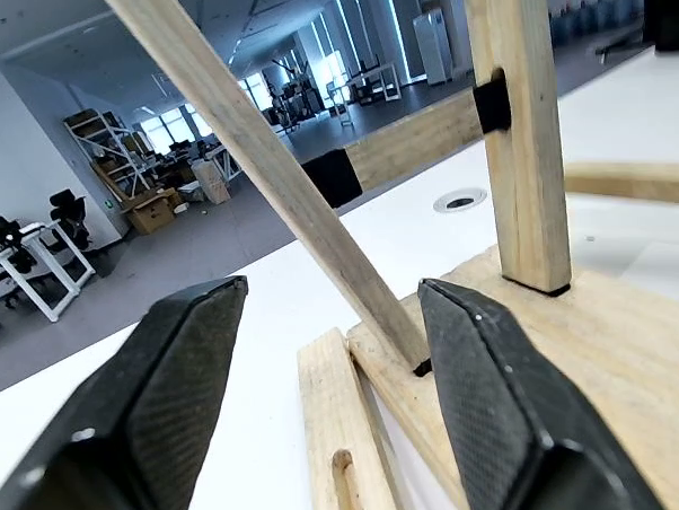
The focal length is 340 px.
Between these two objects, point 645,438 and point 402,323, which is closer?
point 645,438

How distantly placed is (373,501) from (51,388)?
39.2cm

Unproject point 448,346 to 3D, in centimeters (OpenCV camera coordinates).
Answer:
(2.5, 2.1, 7.8)

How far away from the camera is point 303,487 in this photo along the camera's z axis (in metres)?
0.172

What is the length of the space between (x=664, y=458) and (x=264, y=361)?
236 mm

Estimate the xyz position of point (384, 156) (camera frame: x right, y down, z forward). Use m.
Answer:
(0.022, -0.048, 0.169)

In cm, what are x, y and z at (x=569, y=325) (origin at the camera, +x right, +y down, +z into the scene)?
(11.6, 3.6, 17.2)

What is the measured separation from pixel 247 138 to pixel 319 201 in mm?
38

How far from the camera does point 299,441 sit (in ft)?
0.649

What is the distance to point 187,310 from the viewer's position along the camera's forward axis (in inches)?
2.75

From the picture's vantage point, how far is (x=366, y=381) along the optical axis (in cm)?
21.8

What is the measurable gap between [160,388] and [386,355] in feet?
0.513

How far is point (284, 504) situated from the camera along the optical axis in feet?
0.552

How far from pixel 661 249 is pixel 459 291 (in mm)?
231

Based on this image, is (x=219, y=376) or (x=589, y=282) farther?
(x=589, y=282)

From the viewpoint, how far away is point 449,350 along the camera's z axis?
0.077 metres

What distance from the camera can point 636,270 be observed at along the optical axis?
0.714 ft

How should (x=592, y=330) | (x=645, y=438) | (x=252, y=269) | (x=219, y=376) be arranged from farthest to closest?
(x=252, y=269)
(x=592, y=330)
(x=645, y=438)
(x=219, y=376)

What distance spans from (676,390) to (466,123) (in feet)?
0.474

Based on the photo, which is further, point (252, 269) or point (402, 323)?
point (252, 269)

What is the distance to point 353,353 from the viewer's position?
0.225 m

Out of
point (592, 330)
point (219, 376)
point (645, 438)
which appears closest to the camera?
point (219, 376)

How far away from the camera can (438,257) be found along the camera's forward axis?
0.314 m
